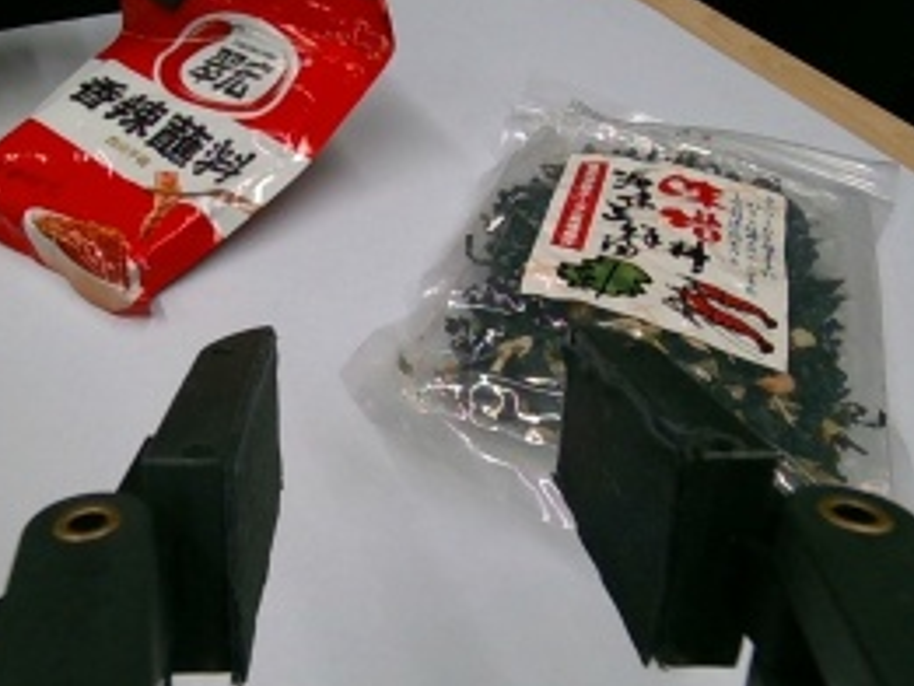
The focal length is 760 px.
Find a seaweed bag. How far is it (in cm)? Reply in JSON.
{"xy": [684, 236], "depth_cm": 32.1}
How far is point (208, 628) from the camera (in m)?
0.074
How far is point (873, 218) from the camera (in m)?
0.360
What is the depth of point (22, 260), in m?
0.347
